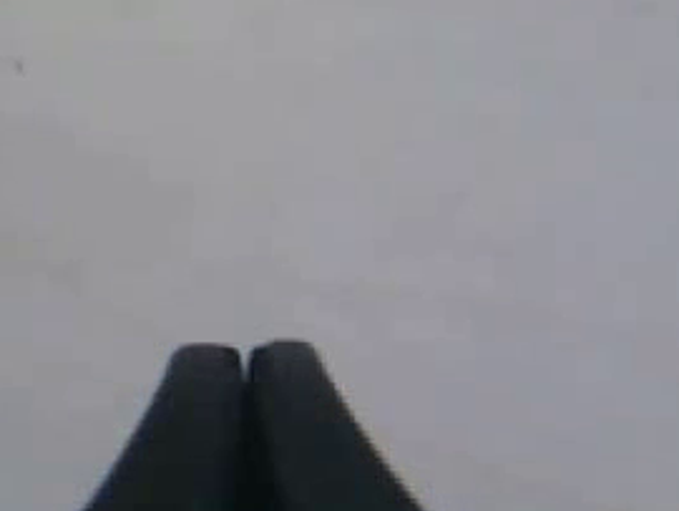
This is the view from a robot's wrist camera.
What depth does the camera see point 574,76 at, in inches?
10.8 inches
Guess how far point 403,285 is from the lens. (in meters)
0.272 meters
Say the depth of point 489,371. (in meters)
0.267 meters
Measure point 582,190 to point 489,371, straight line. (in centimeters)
4.3 centimeters
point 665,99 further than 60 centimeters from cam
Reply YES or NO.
NO
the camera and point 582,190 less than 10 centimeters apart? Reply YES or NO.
NO
